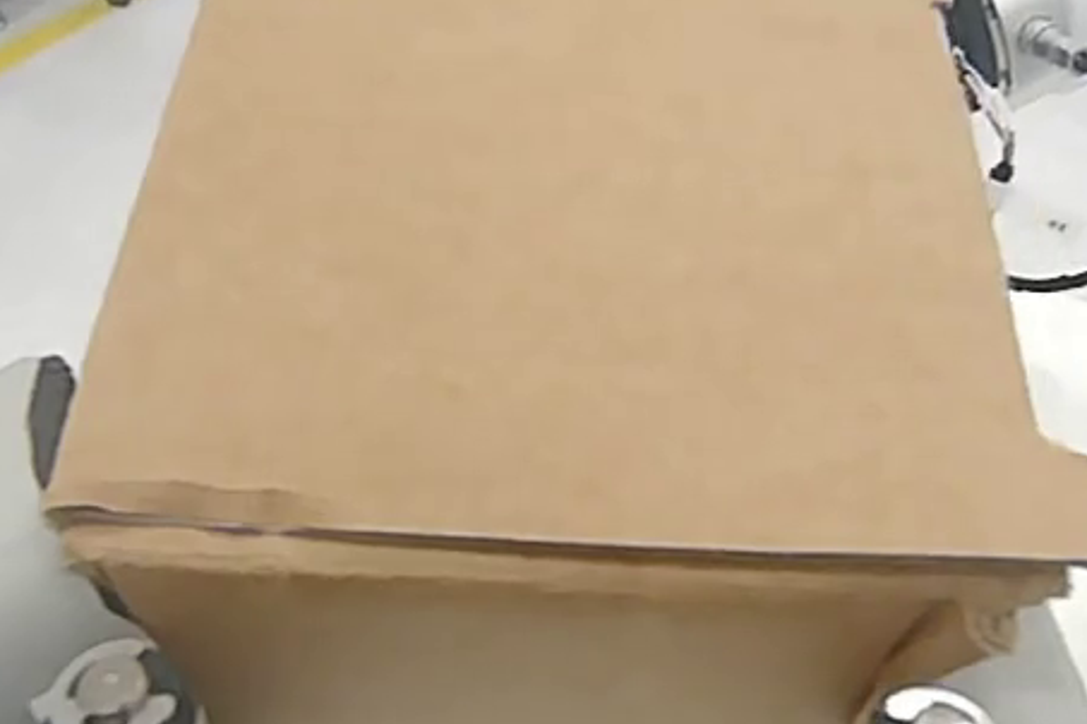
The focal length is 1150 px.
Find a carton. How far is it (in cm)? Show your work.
Pixel: (562, 298)
Endpoints: (80, 369), (1030, 394)
Size in the image = √((1030 - 80)² + (394 - 369)²) = 950 px
True size ≈ 7.9 cm
Distance from the camera = focal length × true size / size in the image = 1150 × 7.9 / 950 = 9.6 cm
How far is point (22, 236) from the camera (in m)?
1.79
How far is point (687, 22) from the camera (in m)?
0.12
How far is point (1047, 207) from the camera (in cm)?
39.4
